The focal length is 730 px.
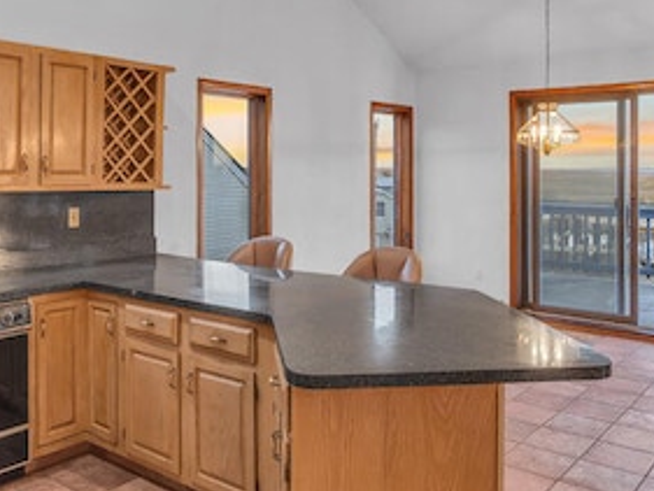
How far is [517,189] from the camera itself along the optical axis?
641 cm

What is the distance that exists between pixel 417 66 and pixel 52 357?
14.9 ft

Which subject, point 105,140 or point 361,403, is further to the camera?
point 105,140

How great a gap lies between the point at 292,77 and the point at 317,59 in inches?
13.6

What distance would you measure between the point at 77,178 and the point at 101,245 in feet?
1.81

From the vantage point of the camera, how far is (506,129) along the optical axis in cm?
634

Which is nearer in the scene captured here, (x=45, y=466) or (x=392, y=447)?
(x=392, y=447)

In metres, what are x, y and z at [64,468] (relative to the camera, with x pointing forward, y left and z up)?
(3.40, 1.21, -1.01)

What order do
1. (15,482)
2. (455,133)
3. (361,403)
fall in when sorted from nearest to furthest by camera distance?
(361,403)
(15,482)
(455,133)

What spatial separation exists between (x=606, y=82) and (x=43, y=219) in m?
4.42

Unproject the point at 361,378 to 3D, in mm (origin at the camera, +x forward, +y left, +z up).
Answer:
(1875, -84, -324)

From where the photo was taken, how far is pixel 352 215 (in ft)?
19.6

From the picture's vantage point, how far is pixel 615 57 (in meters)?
5.78

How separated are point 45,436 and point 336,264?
9.72 feet

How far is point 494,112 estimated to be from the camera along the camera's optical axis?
6.39 metres

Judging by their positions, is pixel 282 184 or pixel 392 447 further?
pixel 282 184

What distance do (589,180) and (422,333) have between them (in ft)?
14.4

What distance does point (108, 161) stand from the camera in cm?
380

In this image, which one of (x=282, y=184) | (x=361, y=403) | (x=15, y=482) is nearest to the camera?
(x=361, y=403)

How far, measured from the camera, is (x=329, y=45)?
5598 millimetres

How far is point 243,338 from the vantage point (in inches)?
108

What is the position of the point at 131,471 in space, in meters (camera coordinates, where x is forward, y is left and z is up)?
(3.37, 0.89, -1.01)

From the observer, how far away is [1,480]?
3.19 m
